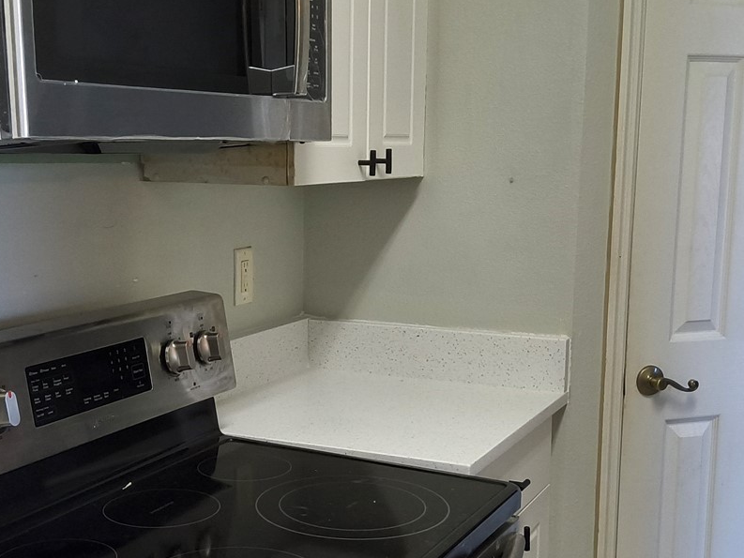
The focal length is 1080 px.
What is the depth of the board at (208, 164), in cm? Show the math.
Edges: (139, 164), (294, 164)
Real span ≈ 26.8 cm
Apparent span = 294 - 139 = 155 px
Depth = focal length * real span / apparent span = 1080 * 26.8 / 155 = 186.7 cm
